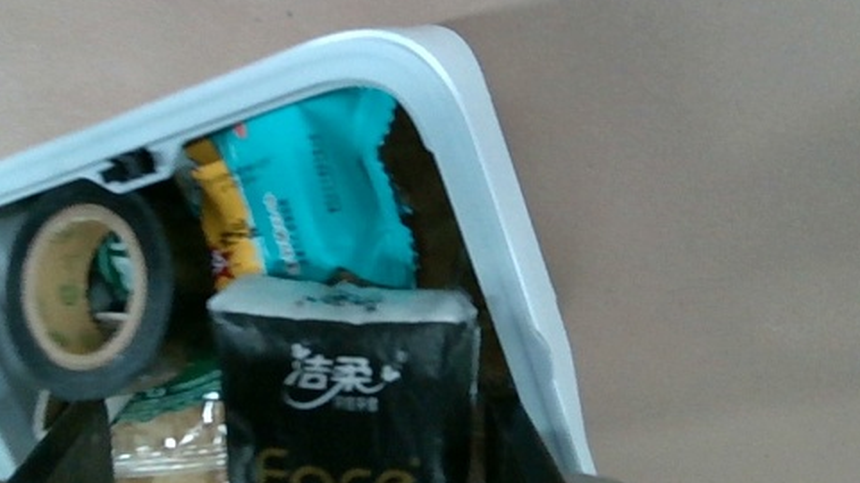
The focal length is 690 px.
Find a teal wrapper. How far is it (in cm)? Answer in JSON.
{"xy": [315, 206], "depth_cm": 14.8}
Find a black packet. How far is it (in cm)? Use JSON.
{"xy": [342, 448], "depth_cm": 13.7}
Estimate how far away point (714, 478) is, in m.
0.261
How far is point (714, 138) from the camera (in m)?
0.233
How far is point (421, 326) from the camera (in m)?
0.129
